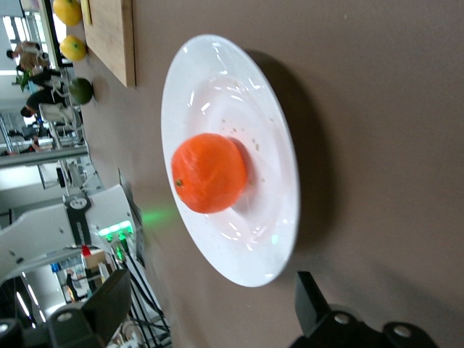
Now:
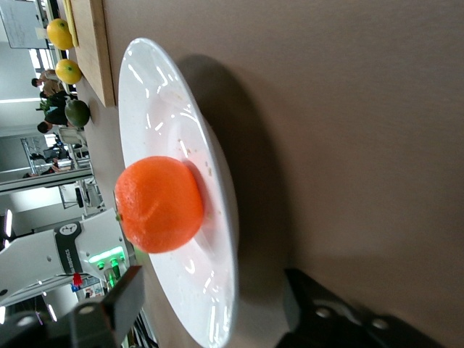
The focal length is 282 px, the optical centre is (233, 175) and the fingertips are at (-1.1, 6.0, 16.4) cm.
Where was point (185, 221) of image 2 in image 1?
[234, 186]
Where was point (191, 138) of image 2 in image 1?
[239, 119]
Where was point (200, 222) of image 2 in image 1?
[243, 189]
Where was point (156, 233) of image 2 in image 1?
[213, 194]
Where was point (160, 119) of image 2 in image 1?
[206, 101]
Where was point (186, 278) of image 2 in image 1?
[222, 236]
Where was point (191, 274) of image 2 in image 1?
[227, 233]
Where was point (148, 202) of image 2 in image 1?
[210, 170]
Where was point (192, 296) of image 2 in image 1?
[229, 251]
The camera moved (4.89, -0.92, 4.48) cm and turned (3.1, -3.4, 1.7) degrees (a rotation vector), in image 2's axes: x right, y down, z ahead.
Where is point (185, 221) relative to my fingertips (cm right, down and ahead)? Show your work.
Same point in image 1: (234, 186)
Lens distortion: small
Corrected for the turn = (234, 186) rotated by (-3.1, 3.4, -1.7) degrees = (251, 201)
Shift in x = 251 - 185 = 66 px
Pixels from centre = 251 - 233 = 18 px
Depth = (focal length * move right - pixels from centre * move ahead) / shift = (282 * 4.89 - 18 * 4.48) / 66 = (1378.98 - 80.64) / 66 = 1298.34 / 66 = 19.7 cm
Right of the camera = (x - centre x) * depth / focal length = (185 - 233) * 19.7 / 282 = -3.4 cm
Down from the camera = (y - centre y) * depth / focal length = (221 - 175) * 19.7 / 282 = 3.2 cm
Offset = (right, down, depth) - fingertips = (-3.4, 3.2, 19.7) - (-1.1, 6.0, 16.4) = (-2.3, -2.8, 3.3) cm
Is that point where the fingertips would close? no
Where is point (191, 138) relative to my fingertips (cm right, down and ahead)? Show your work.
Same point in image 1: (239, 119)
Lens distortion: small
Corrected for the turn = (239, 119) rotated by (-3.1, 3.4, -1.7) degrees = (254, 134)
Shift in x = 254 - 191 = 63 px
Pixels from centre = 254 - 233 = 21 px
Depth = (focal length * move right - pixels from centre * move ahead) / shift = (282 * 4.89 - 21 * 4.48) / 63 = (1378.98 - 94.08) / 63 = 1284.9 / 63 = 20.4 cm
Right of the camera = (x - centre x) * depth / focal length = (191 - 233) * 20.4 / 282 = -3.0 cm
Down from the camera = (y - centre y) * depth / focal length = (138 - 175) * 20.4 / 282 = -2.7 cm
Offset = (right, down, depth) - fingertips = (-3.0, -2.7, 20.4) - (-1.1, 6.0, 16.4) = (-1.9, -8.7, 4.0) cm
Is that point where the fingertips would close? no
